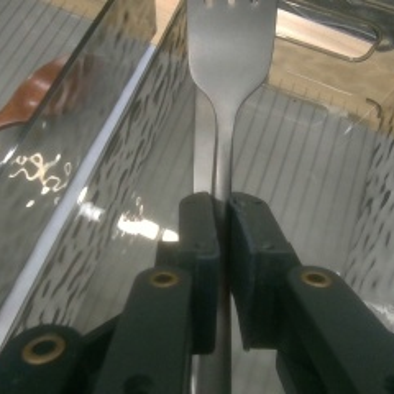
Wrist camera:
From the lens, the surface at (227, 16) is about 123 millimetres away.
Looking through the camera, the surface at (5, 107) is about 236 millimetres away.
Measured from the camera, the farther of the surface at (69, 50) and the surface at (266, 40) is the surface at (69, 50).
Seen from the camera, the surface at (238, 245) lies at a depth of 87 millimetres.
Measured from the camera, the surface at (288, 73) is 271 millimetres away.
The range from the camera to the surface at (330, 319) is 61 millimetres.
